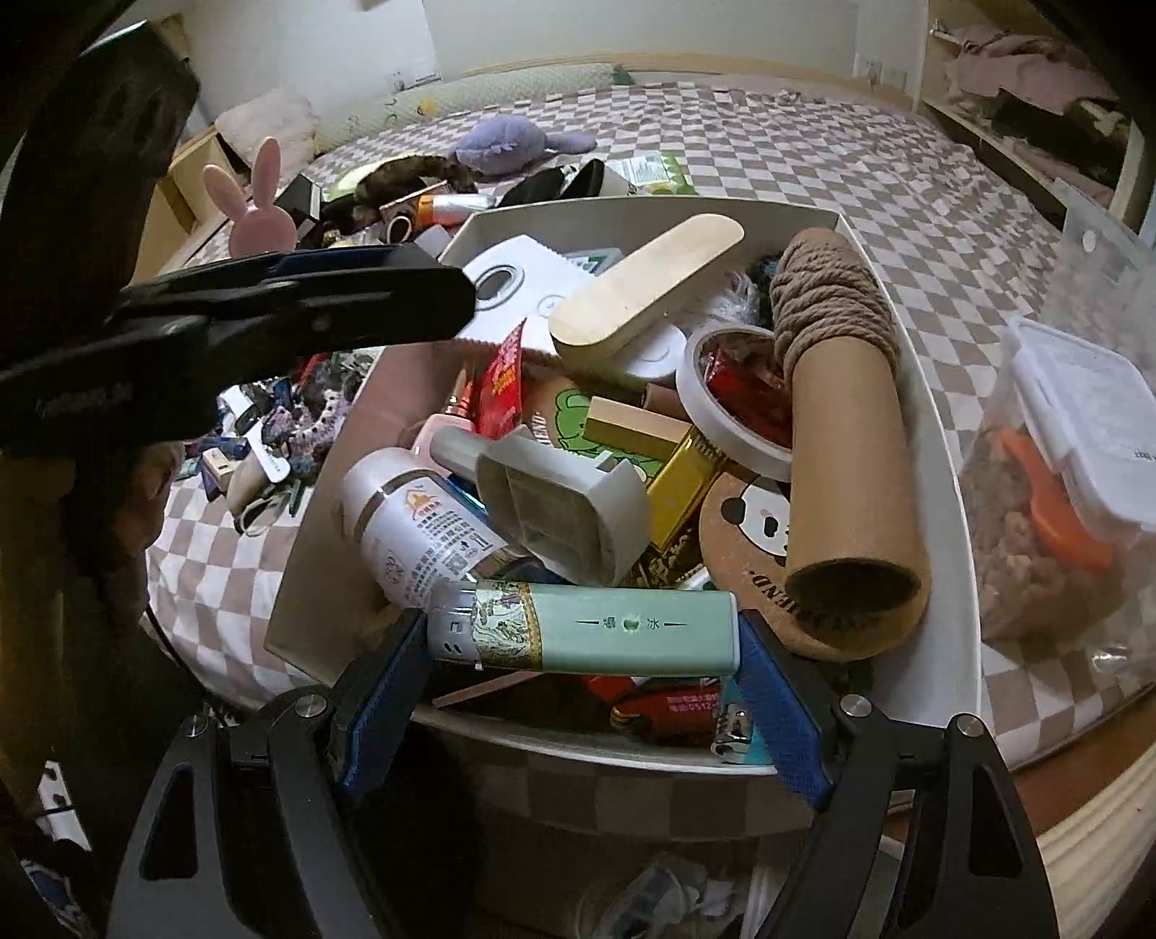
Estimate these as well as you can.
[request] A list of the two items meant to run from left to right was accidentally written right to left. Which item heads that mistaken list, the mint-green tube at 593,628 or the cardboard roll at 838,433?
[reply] the cardboard roll
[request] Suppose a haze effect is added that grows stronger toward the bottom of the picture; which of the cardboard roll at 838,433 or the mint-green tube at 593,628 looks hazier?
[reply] the mint-green tube
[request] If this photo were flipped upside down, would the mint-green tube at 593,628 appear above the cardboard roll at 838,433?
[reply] yes
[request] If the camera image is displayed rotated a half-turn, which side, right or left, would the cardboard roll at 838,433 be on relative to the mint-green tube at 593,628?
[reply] left
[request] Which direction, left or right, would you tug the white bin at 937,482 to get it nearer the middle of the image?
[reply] left
